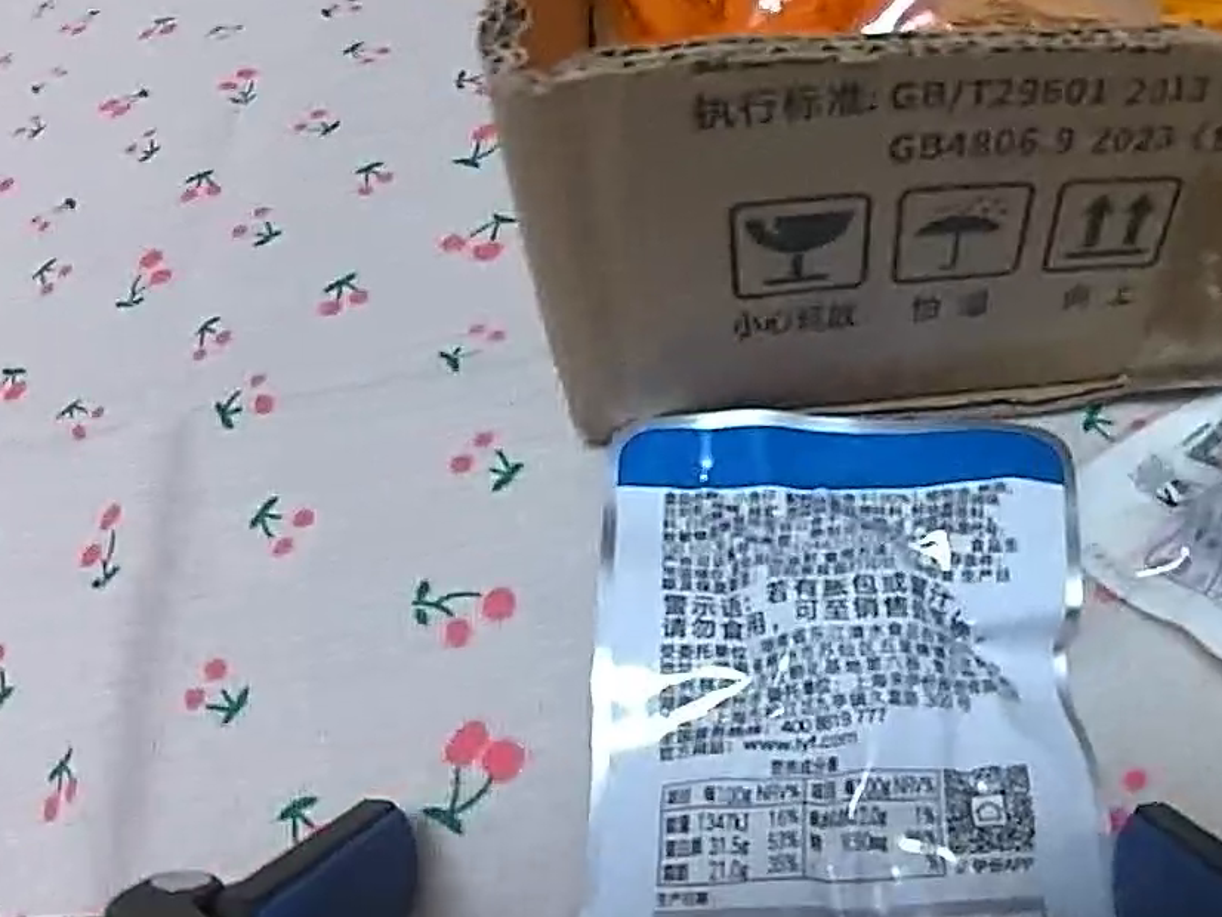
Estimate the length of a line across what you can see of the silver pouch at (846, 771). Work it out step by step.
True span ≈ 7.3 cm
Edges: (594, 760), (1093, 782)
Span in the image = √((1093 − 594)² + (782 − 760)²) = 499 px
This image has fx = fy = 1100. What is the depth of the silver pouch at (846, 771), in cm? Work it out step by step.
Depth = focal length × true span / span in the image = 1100 × 7.3 / 499 = 16.1 cm
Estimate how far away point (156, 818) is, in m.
0.150
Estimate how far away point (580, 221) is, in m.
0.143
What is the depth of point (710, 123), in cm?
13.2
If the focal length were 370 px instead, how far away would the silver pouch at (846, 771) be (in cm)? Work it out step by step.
Depth = focal length × true span / span in the image = 370 × 7.3 / 499 = 5.4 cm
